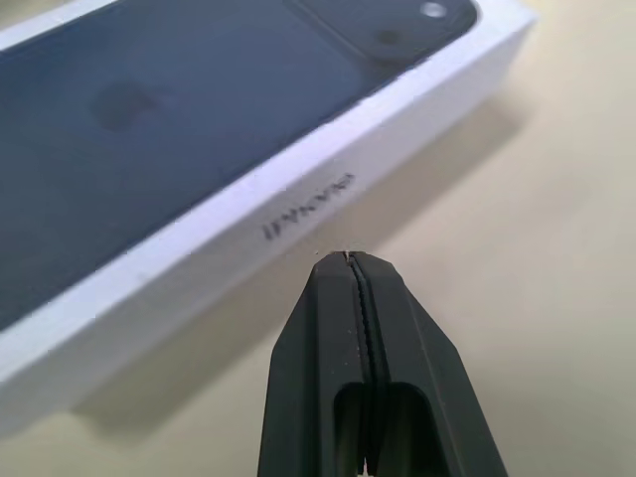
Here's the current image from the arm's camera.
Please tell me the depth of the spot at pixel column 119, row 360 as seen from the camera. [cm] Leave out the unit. 9.5
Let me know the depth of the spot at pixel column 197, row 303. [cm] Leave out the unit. 10.4
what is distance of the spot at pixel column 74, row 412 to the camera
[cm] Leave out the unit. 10.4
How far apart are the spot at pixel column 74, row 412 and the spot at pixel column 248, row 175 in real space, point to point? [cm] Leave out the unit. 8.0
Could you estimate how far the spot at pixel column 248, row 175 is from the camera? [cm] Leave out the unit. 9.1
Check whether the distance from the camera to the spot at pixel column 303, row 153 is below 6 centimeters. Nope.
